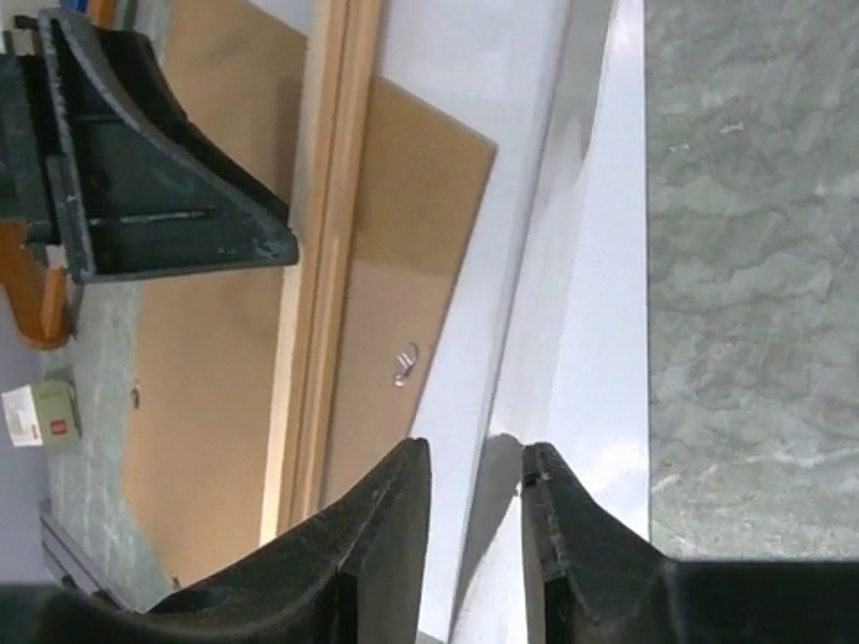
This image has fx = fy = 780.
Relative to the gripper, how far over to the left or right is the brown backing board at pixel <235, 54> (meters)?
0.140 meters left
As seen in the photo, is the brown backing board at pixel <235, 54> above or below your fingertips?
above
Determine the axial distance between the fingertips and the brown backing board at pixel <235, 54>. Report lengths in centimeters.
31.1 centimeters
